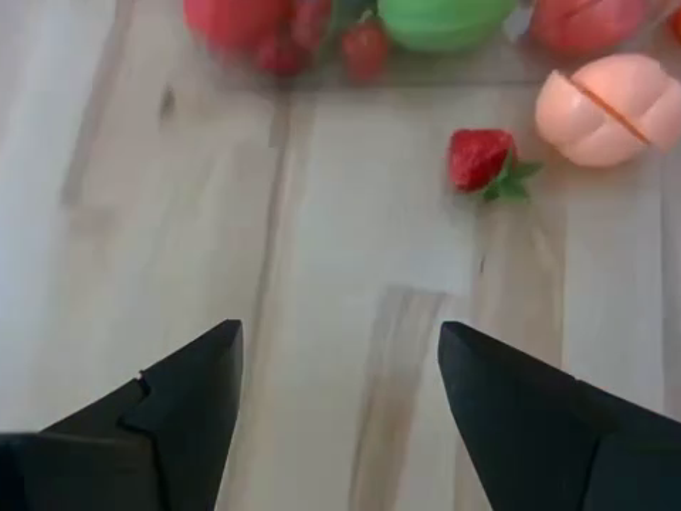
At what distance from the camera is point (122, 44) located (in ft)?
0.852

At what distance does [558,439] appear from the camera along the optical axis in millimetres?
68

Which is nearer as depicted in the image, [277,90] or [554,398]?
[554,398]

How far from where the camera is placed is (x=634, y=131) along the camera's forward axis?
0.208 meters

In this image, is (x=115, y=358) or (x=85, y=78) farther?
(x=85, y=78)

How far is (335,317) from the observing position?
22.2 centimetres

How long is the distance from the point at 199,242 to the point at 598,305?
195mm

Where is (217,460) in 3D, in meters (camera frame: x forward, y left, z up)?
(0.084, 0.023, -0.039)

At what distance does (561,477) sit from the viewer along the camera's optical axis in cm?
6.7

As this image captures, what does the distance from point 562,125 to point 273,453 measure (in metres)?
0.198

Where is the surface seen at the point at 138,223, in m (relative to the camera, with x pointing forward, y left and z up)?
(0.233, 0.107, 0.017)

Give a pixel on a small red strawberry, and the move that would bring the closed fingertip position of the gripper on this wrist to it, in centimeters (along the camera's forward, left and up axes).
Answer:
(480,158), offset (10.6, -6.3, 6.4)

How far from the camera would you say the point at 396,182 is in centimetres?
23.9

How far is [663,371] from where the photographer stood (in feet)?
0.716

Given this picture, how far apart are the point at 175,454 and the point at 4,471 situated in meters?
0.032

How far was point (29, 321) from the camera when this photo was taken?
220 mm

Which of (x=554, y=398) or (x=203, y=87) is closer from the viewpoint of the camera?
(x=554, y=398)

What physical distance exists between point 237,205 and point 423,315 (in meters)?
0.109
